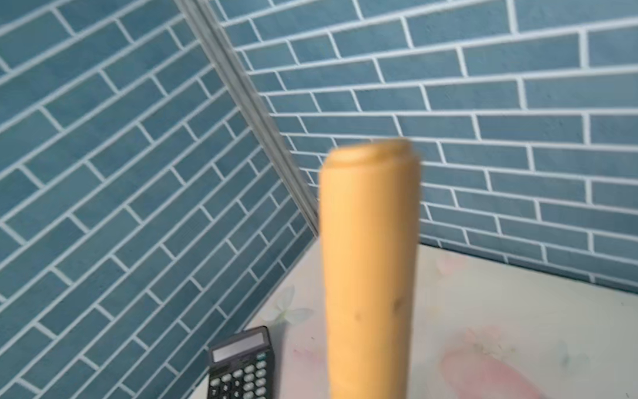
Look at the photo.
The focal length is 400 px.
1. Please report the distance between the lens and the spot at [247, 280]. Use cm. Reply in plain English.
That's 82.9 cm.
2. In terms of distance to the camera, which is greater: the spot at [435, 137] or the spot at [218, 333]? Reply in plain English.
The spot at [218, 333] is deeper.
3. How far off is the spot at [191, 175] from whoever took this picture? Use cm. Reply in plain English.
I'd say 72.8 cm.
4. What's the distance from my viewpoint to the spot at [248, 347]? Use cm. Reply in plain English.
Around 67.8 cm.
